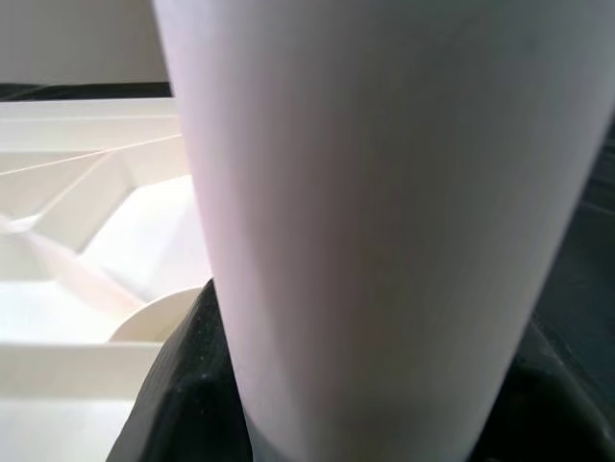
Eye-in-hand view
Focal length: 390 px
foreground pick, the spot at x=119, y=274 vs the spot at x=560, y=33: The spot at x=560, y=33
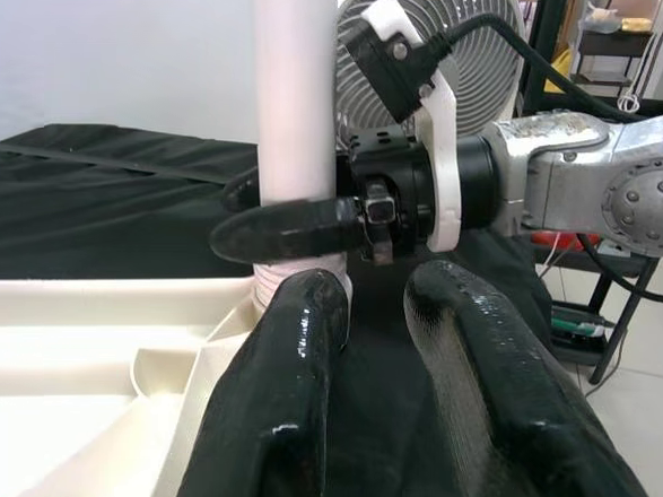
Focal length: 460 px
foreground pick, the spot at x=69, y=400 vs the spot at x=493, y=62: The spot at x=69, y=400
